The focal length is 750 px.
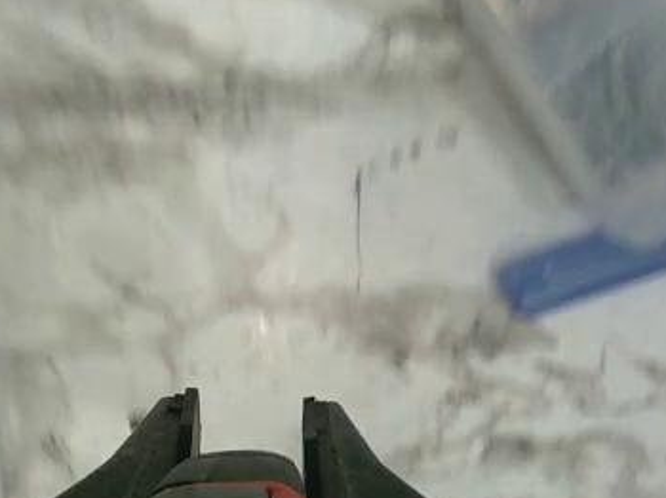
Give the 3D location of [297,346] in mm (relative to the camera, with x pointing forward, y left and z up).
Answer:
(285, 14, -38)

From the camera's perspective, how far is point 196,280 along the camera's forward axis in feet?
0.879

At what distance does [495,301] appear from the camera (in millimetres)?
299

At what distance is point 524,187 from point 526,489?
0.457ft

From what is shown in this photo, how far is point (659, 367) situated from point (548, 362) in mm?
54

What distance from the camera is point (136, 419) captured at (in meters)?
0.278

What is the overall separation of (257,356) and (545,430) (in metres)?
0.134

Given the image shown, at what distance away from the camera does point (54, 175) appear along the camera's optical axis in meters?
0.246

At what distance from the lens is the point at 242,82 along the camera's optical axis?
0.252 m

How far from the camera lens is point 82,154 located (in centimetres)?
24.6

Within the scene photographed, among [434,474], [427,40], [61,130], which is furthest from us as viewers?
[434,474]

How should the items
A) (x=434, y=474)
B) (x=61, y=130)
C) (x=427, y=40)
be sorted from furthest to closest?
(x=434, y=474), (x=427, y=40), (x=61, y=130)

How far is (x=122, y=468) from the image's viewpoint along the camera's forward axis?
3.91 inches

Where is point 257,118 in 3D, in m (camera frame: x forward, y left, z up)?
(0.257, 0.026, 0.044)

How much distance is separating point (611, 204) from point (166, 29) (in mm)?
157

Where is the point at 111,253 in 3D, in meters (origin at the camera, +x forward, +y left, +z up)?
(0.258, 0.078, -0.002)

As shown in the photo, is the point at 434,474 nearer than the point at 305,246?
No

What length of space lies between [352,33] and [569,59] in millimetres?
70

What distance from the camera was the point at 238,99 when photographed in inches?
9.99

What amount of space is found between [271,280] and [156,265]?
1.65 inches

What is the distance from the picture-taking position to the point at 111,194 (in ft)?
0.828

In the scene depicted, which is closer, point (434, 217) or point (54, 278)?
point (54, 278)
